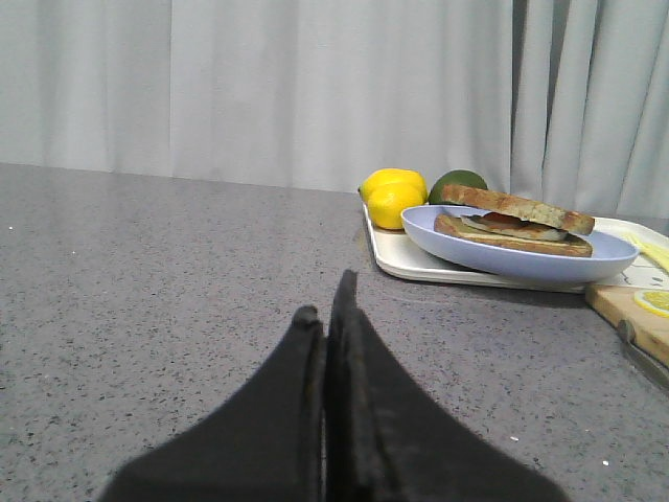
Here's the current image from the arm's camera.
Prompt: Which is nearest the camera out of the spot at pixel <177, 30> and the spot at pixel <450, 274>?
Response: spot at pixel <450, 274>

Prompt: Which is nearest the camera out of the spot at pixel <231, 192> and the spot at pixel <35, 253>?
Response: spot at pixel <35, 253>

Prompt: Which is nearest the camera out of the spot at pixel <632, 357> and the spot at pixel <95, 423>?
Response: spot at pixel <95, 423>

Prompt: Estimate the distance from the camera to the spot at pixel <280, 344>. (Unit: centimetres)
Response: 10.2

